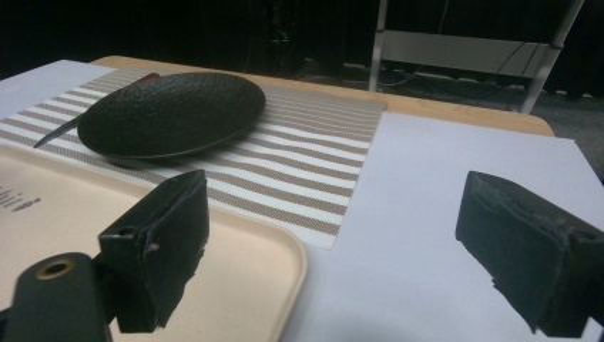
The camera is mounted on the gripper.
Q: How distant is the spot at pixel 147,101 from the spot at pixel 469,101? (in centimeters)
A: Roughly 179.4 cm in a straight line.
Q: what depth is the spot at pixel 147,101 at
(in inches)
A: Depth: 15.8 in.
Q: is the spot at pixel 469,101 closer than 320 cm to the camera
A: Yes.
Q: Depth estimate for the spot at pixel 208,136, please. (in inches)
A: I'd estimate 13.0 in.
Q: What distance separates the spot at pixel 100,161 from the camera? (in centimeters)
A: Maybe 31.9 cm.
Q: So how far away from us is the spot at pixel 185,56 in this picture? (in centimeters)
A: Approximately 156.7 cm.
